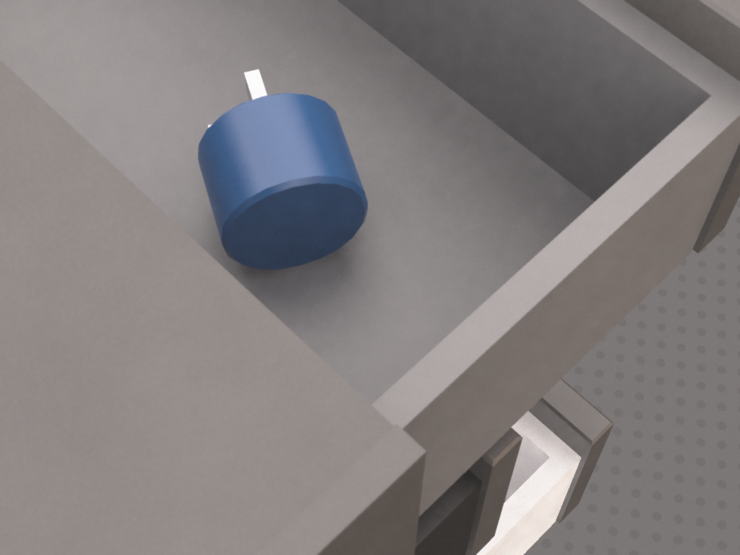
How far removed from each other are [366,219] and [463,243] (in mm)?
28

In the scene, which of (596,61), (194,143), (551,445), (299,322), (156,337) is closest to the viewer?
(156,337)

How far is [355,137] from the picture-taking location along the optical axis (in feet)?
1.209

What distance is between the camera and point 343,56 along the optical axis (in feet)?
1.258

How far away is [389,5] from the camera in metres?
0.373

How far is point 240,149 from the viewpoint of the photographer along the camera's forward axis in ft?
1.046

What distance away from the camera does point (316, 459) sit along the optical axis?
0.220 meters

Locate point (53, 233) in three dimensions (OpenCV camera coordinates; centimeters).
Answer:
(-6.1, -0.9, 24.3)

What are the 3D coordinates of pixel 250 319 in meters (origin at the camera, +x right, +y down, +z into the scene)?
(-0.022, 0.008, 0.233)

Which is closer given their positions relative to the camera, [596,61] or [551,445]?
[596,61]

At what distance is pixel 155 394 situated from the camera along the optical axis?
0.226m

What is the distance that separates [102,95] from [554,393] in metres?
0.188

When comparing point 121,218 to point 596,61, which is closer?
point 121,218

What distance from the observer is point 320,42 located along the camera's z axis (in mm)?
386

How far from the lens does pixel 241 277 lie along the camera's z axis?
34.5cm

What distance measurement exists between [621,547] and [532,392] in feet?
1.401

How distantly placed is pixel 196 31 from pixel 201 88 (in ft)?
0.073

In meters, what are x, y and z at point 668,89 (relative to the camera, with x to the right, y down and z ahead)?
(0.072, -0.045, 0.301)

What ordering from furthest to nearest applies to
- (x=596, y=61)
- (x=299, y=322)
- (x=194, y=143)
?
(x=194, y=143)
(x=299, y=322)
(x=596, y=61)

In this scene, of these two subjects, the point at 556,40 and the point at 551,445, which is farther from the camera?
the point at 551,445

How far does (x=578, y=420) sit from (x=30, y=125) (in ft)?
0.815

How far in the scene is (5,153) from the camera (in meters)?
0.252

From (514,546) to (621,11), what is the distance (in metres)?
0.237
